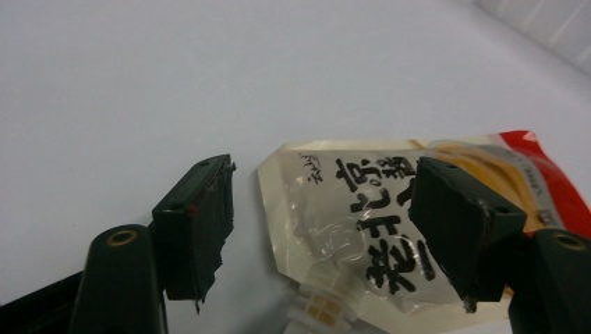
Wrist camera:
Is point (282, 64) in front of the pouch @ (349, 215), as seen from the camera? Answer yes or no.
no

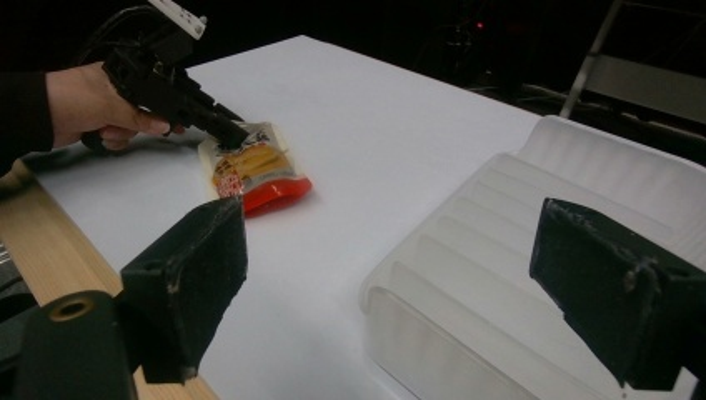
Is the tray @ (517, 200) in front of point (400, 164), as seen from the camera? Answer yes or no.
yes

